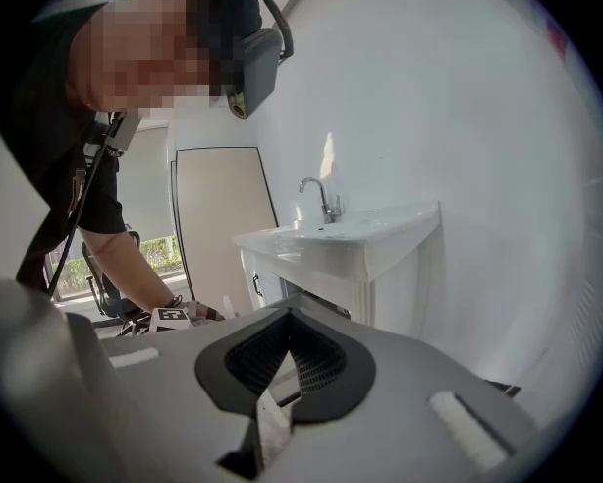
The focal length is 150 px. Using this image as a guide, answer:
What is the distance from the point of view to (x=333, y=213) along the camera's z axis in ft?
2.577

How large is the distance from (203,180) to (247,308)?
4.150 feet

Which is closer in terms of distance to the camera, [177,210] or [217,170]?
[177,210]

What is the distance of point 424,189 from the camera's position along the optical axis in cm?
42.3

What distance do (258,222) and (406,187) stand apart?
4.016 ft

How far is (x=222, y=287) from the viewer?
3.784 feet

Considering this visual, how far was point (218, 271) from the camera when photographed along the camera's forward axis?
3.788 ft

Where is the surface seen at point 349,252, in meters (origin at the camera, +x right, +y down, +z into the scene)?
(0.052, 0.012, 0.157)

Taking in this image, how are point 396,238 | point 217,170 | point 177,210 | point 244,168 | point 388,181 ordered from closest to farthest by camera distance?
1. point 396,238
2. point 388,181
3. point 177,210
4. point 217,170
5. point 244,168

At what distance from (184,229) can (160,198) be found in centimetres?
93.8

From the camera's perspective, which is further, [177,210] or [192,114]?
[192,114]

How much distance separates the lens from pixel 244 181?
136.9 cm

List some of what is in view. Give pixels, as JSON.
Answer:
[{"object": "tap", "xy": [321, 197]}, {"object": "white basin", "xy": [346, 234]}]

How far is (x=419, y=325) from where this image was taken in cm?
49.7

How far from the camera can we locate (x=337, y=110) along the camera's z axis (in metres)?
0.603

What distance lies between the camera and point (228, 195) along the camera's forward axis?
4.190ft

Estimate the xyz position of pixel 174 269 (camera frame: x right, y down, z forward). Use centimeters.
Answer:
(-173.8, 39.3, 162.9)

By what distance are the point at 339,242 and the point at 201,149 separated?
1.755 metres
